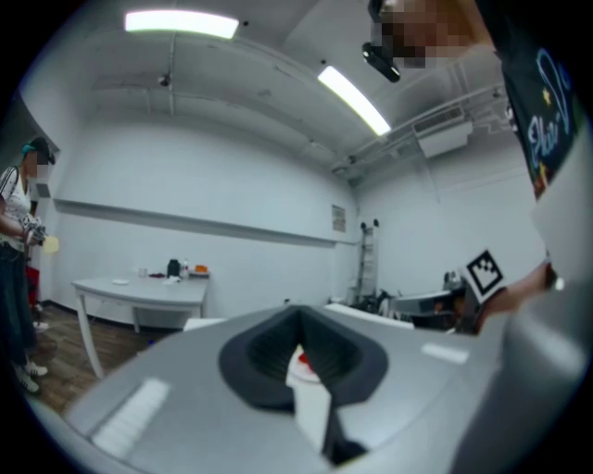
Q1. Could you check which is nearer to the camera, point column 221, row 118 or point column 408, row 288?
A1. Point column 221, row 118, by the look of it.

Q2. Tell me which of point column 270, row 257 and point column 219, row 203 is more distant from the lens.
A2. Probably point column 270, row 257.

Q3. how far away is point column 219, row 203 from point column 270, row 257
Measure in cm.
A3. 105 centimeters

